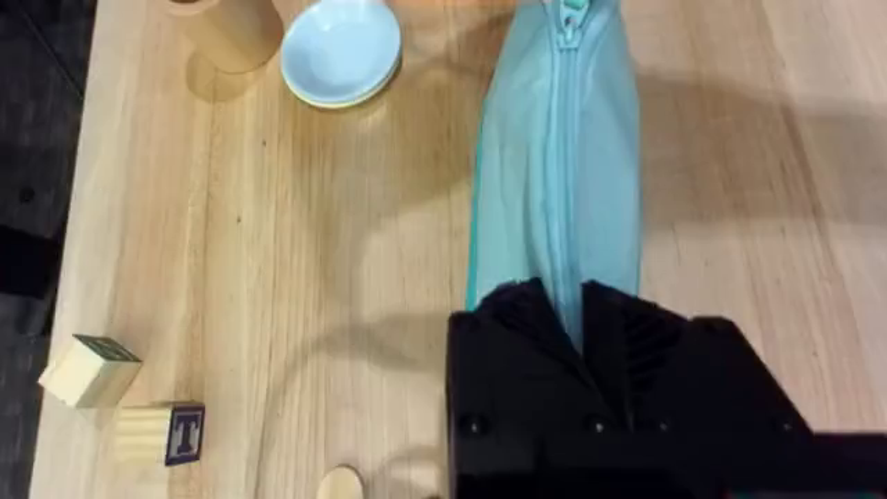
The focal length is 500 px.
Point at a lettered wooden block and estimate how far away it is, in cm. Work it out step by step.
Pixel: (88, 376)
Edges: (64, 354), (122, 394)
Apparent size = sqrt((122 - 64)**2 + (394 - 354)**2) = 70 px
True size ~ 3.8 cm
Depth = focal length * true size / apparent size = 500 * 3.8 / 70 = 27.1 cm
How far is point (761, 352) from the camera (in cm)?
25.2
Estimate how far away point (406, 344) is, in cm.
27.9
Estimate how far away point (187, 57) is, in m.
0.35
